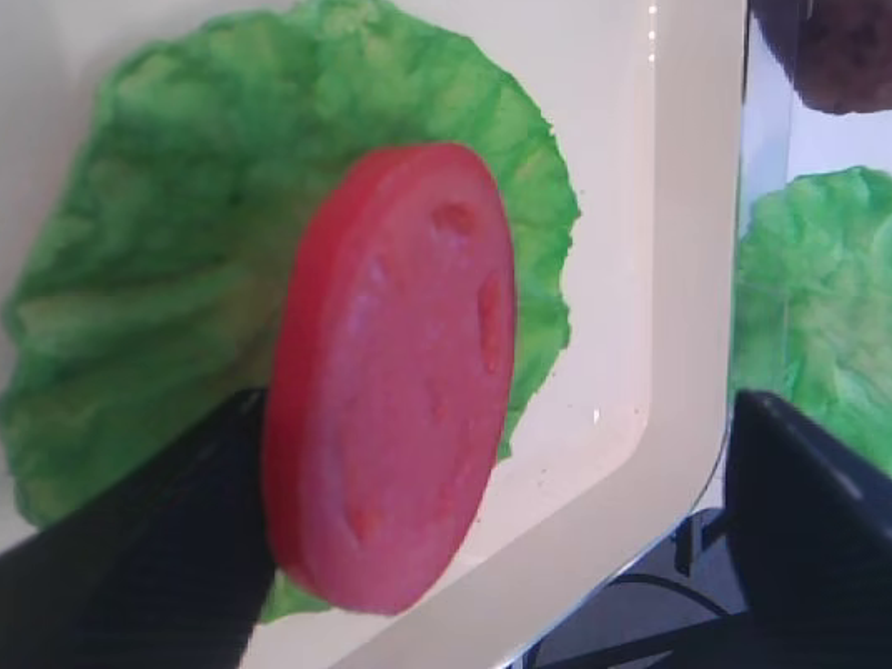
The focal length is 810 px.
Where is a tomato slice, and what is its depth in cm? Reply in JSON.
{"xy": [393, 371], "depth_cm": 11.7}
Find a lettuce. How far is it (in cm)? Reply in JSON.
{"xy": [187, 253], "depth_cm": 13.5}
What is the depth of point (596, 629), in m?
0.487
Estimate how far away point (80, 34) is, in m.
0.135
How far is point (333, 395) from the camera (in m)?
0.105
